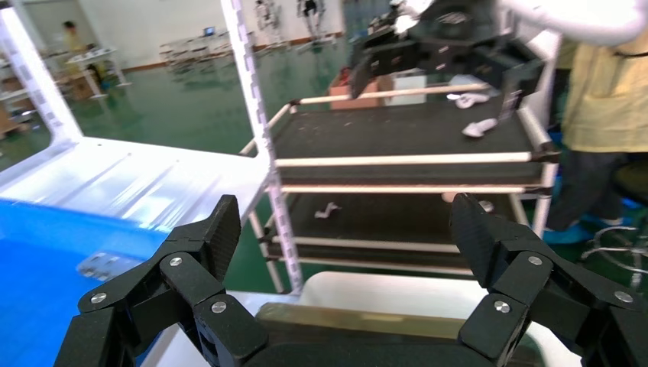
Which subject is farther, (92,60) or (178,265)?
(92,60)

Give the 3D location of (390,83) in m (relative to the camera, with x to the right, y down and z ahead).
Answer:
(0.348, -0.553, 1.769)

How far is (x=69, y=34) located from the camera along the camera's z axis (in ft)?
18.602

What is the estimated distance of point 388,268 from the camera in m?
1.318

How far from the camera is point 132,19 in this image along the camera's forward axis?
603.3 centimetres

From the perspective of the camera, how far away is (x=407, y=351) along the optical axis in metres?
0.069

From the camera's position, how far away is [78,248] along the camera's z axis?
1.564 ft

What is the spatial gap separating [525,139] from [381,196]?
68.1 centimetres

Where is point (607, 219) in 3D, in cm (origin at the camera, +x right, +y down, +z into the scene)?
(154.3, 17.2, 179.9)

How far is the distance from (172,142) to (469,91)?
3.538 meters

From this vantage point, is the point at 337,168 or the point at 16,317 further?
the point at 337,168

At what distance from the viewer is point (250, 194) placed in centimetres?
59.7

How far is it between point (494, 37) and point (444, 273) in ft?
3.846

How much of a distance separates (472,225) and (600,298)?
0.052 meters

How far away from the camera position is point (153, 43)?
6279 mm

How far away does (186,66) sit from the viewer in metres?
6.391

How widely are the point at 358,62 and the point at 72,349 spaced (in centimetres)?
25.7

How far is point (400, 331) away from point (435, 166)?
0.627m

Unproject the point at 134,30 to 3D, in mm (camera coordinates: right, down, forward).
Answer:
(-3555, -2921, 6144)

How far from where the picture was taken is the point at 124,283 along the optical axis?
0.099m

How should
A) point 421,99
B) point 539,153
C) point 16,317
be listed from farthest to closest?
point 421,99
point 539,153
point 16,317

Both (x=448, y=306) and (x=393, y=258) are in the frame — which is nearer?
(x=448, y=306)

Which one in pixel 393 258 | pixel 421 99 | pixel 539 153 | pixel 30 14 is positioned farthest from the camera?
pixel 30 14
